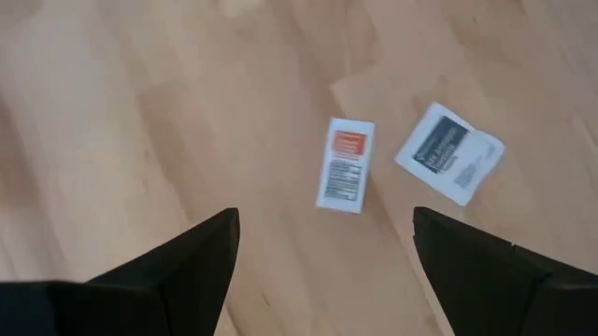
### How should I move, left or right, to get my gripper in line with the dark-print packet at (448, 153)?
Right.

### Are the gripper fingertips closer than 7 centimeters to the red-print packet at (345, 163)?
No.

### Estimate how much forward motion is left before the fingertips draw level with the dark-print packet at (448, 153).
10.1 centimeters.

